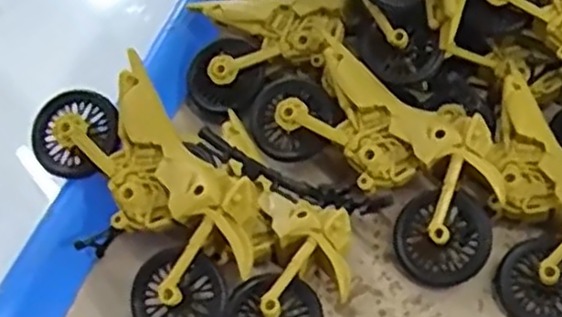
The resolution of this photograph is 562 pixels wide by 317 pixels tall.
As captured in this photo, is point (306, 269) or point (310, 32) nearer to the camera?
point (306, 269)

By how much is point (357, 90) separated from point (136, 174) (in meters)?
0.100

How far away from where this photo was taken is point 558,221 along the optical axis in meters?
0.296

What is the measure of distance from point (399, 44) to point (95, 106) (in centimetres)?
13.7

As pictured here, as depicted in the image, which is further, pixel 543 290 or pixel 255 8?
pixel 255 8

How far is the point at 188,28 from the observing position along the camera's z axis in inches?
14.50

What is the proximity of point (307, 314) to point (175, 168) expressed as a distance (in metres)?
0.077

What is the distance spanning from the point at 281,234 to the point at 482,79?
14.2cm

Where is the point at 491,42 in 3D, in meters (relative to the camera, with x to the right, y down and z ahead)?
(0.103, -0.057, 0.356)

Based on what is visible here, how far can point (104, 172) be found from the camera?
0.983 feet

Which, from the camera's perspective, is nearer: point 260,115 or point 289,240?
point 289,240

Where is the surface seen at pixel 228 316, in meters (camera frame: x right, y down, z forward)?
(-0.020, 0.061, 0.280)

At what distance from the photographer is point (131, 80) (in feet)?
0.989

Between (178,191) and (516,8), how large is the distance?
0.188m

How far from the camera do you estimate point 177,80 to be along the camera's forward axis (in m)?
0.361

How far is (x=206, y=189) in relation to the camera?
0.913ft

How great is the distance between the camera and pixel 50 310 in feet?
0.944

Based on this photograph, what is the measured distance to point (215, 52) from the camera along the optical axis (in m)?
0.357

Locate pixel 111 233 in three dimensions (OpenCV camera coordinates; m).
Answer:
(-0.068, 0.030, 0.293)

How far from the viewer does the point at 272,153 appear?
12.68 inches

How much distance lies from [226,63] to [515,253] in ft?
0.510
